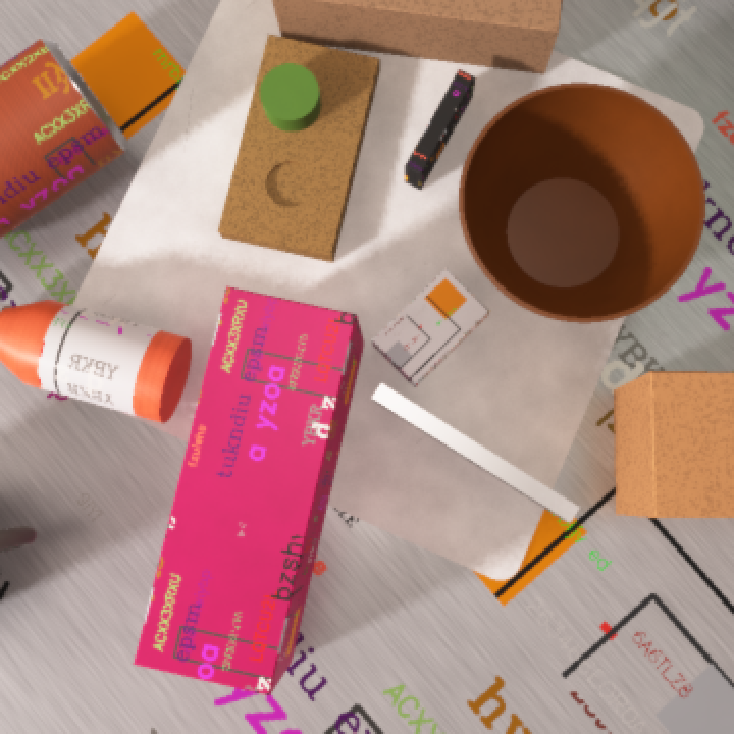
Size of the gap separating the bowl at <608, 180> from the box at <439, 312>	1.8 centimetres
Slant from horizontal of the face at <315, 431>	0 degrees
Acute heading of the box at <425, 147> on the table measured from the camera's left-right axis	61 degrees
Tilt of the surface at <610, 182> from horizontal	59 degrees
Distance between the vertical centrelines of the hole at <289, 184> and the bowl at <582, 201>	16.0 centimetres
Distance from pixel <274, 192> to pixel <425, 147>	9.1 centimetres
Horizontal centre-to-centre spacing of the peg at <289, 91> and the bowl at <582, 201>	17.3 centimetres
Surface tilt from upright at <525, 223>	90 degrees
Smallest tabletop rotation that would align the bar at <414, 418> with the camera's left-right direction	32 degrees
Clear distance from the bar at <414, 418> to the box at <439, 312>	0.9 centimetres
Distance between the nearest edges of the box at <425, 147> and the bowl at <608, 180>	3.1 centimetres
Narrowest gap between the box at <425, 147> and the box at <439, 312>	5.2 centimetres
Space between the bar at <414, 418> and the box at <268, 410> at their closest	1.2 centimetres
